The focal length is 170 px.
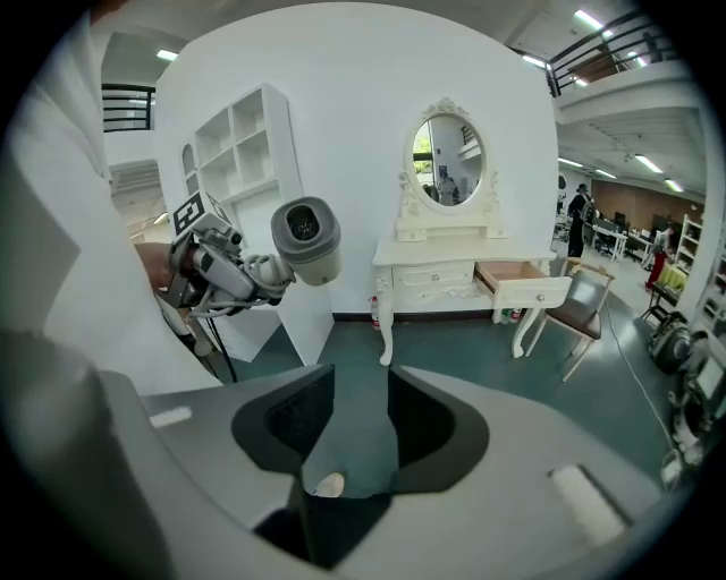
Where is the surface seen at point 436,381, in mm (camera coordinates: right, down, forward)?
(33, 44, 70)

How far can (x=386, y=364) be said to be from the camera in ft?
3.787

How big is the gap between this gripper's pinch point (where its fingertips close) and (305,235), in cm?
11.9

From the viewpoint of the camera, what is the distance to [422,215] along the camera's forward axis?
40.94 inches

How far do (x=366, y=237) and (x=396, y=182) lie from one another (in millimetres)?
423

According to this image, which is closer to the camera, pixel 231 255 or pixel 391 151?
pixel 231 255

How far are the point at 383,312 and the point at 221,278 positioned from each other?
850 mm

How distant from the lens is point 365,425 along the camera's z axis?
32.37 inches

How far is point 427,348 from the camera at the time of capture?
4.055 ft

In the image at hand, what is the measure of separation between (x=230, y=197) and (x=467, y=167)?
64.65 inches

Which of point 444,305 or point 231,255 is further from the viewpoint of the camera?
point 444,305

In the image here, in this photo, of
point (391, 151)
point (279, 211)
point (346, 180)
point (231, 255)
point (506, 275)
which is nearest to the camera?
point (279, 211)

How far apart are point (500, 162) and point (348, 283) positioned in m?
1.430

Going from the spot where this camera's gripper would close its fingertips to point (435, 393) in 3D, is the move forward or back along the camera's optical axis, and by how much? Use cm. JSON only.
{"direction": "back", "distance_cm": 4.7}

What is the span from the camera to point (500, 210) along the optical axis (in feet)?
3.025

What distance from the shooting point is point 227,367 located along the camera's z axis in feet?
4.146

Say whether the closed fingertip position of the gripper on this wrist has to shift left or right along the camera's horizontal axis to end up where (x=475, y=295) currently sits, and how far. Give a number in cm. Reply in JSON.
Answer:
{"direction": "right", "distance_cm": 60.3}

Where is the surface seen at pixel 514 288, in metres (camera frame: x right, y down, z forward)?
(0.587, 0.006, 0.541)

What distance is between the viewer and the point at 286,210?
14.7cm

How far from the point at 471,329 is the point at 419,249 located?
936 mm

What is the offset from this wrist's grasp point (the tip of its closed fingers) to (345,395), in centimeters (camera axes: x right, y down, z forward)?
(-11.1, 65.8, 89.1)

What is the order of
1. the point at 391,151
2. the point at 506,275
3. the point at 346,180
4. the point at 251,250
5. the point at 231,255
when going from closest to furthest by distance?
the point at 231,255
the point at 506,275
the point at 391,151
the point at 346,180
the point at 251,250

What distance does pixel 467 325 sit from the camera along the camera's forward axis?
1346 mm

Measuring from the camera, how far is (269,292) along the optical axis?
19.6cm

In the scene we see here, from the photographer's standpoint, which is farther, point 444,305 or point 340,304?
point 340,304

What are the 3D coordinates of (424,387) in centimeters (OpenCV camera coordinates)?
(2.6, 4.4, 6.5)

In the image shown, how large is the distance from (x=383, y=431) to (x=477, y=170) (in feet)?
5.529
